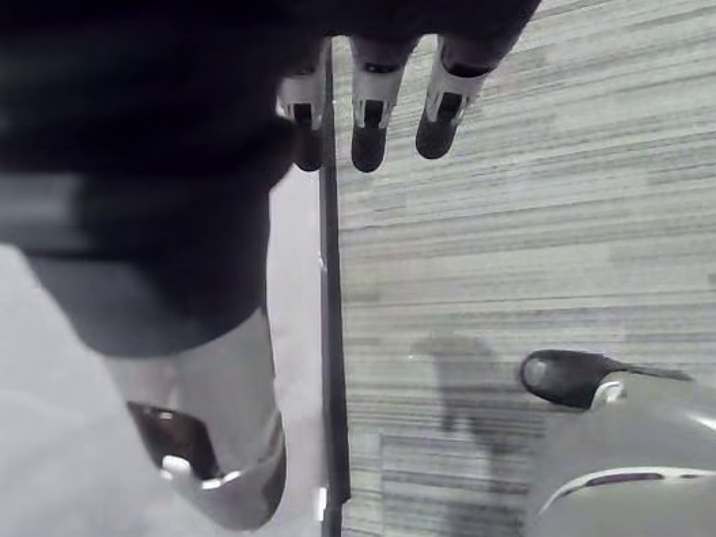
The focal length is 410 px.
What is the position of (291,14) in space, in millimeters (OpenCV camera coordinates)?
(-8, -31, 48)

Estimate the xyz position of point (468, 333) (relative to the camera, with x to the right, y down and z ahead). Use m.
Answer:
(0.157, 0.094, 0.601)

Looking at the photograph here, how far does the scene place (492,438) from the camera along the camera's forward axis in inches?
22.21

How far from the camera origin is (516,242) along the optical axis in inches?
23.47

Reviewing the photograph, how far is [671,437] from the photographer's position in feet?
0.52

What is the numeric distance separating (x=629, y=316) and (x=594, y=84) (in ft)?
1.06

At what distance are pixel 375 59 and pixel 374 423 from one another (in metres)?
0.60

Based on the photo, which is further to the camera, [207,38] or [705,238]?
[705,238]

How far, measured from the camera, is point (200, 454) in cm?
6.7

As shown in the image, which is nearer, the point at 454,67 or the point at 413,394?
the point at 454,67

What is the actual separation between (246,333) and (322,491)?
0.61 m

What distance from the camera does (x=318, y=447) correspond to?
59.4cm

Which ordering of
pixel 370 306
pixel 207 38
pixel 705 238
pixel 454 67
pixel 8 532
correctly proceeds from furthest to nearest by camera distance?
1. pixel 370 306
2. pixel 705 238
3. pixel 8 532
4. pixel 454 67
5. pixel 207 38

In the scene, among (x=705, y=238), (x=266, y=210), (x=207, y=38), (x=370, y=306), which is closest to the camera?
(x=207, y=38)

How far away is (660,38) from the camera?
0.57 m

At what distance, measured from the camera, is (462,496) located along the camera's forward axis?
566 millimetres

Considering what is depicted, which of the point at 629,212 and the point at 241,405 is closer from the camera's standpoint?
the point at 241,405

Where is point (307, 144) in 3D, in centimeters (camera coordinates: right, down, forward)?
(-1.9, -4.5, 14.7)

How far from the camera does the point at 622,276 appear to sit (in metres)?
0.54

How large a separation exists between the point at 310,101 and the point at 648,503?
161mm

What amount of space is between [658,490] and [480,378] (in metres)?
0.46

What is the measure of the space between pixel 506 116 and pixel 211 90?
2.200ft

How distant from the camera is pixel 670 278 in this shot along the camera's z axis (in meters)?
0.52
